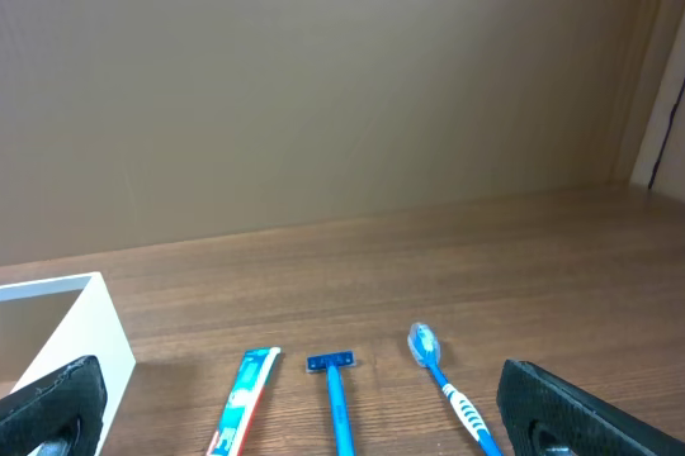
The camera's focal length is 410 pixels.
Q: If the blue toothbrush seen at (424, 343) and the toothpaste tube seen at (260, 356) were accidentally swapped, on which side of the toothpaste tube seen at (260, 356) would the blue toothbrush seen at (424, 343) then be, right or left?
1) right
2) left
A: 2)
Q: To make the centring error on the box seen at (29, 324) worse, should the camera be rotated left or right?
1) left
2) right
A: 2)
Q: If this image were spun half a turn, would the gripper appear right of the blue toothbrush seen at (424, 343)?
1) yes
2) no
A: 1)
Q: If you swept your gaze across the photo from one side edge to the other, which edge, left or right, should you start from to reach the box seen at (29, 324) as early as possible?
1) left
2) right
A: 1)
